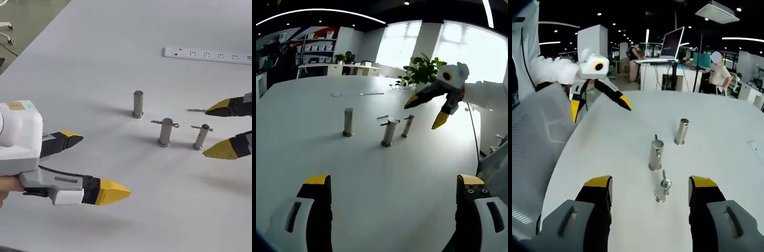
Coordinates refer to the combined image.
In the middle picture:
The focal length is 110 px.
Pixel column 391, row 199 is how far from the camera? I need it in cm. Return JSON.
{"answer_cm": 14.7}
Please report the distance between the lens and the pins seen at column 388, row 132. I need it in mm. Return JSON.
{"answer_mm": 236}
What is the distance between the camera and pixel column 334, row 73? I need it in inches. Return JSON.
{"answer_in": 95.3}
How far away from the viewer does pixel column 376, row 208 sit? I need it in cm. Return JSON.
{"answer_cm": 13.0}
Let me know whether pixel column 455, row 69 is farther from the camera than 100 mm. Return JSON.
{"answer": true}
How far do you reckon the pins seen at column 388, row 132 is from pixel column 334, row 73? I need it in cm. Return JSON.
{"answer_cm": 285.2}
